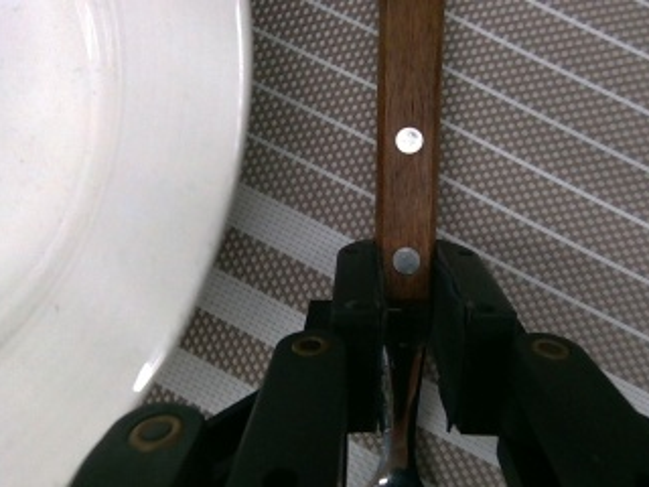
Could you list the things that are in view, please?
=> In view are a white plate, a utensil with a wooden handle, a woven-looking striped mat and a black gripper.
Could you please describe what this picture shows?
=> A black gripper is closing around a utensil with a riveted wooden handle, which lies on a patterned striped surface beside a white dish.
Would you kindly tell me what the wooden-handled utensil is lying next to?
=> It is next to a white dish, on the dish's right side.
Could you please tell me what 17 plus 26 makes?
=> 17 plus 26 makes 43.
Work out how far the white plate at pixel [61, 203] is from the camera's viewpoint. [cm] No need to be exact.
=> about 12 cm
